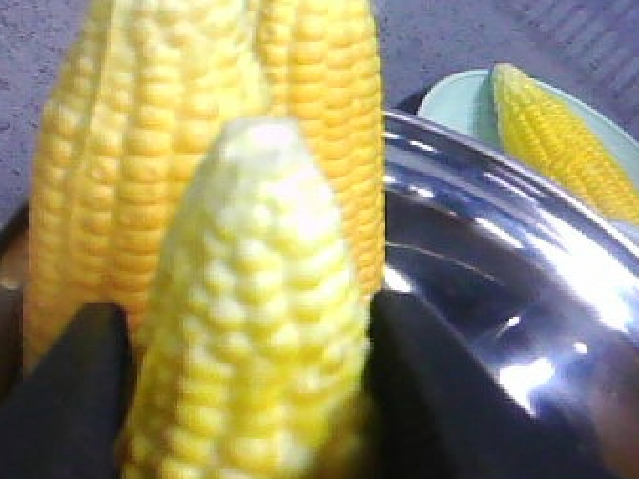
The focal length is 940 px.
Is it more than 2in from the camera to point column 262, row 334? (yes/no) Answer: yes
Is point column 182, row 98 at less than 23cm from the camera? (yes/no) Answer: yes
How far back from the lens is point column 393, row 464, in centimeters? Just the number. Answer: 8.2
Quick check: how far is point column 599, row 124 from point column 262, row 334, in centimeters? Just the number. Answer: 50.4
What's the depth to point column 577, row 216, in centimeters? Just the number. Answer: 28.3
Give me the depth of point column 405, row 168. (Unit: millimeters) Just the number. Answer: 272
